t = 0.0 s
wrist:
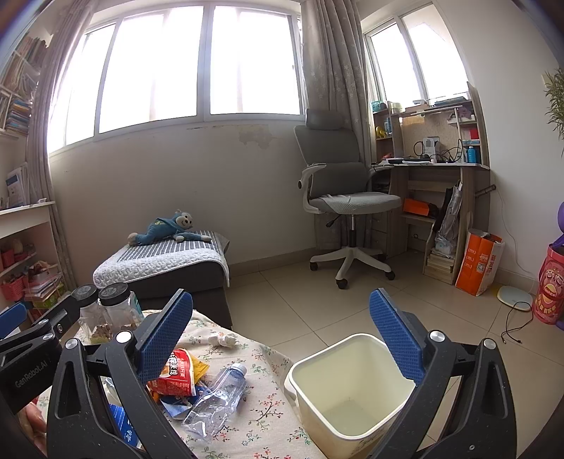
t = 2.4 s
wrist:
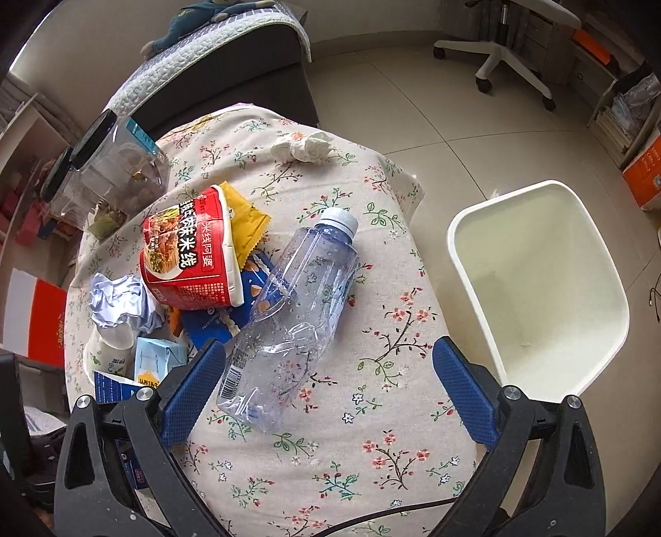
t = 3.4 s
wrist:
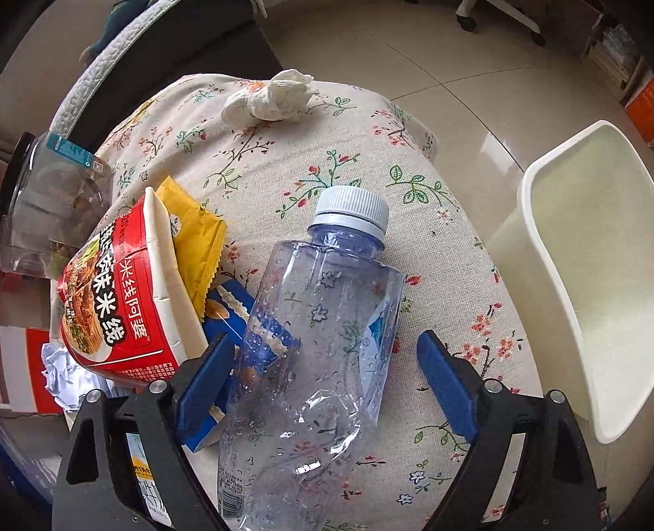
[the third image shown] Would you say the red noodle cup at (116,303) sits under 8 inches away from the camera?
yes
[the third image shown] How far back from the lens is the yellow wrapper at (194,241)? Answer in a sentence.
The camera's distance to the yellow wrapper at (194,241) comes out to 5.2 inches.
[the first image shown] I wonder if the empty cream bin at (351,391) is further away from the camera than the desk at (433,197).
no
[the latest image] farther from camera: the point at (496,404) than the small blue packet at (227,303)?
no
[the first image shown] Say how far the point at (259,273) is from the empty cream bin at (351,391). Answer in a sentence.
The point at (259,273) and the empty cream bin at (351,391) are 43.4 inches apart.
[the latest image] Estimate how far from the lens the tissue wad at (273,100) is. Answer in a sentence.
From where the picture was taken, the tissue wad at (273,100) is about 5.3 inches away.
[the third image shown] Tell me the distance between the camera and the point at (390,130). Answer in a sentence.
The point at (390,130) has a depth from the camera of 5.6 inches.
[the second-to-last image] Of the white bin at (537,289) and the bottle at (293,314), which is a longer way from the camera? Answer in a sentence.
Seen from the camera, of the white bin at (537,289) and the bottle at (293,314) the further one is the white bin.
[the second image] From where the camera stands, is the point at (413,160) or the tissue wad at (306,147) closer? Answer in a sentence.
For the point at (413,160) versus the tissue wad at (306,147), closer to the camera is the tissue wad at (306,147).
